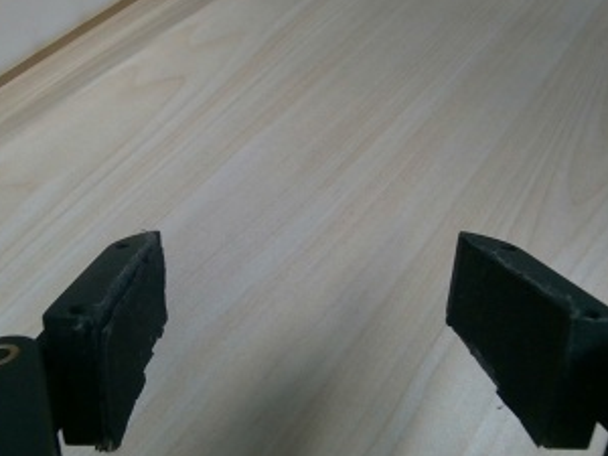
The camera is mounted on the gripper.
Depth reading at the spot at pixel column 507, row 305 (metres)?

~0.083 m

Please report the distance between the lens and the spot at pixel column 434, row 382. Give it in metres.

~0.147 m

The spot at pixel column 422, row 73 vs the spot at pixel column 213, row 191: how much deeper into the scene is the first (metres)?

~0.042 m

distance from camera to the spot at pixel column 523, row 298 (metres)?

~0.080 m

The spot at pixel column 317, row 369 is how far from the camera (metres)?

~0.145 m

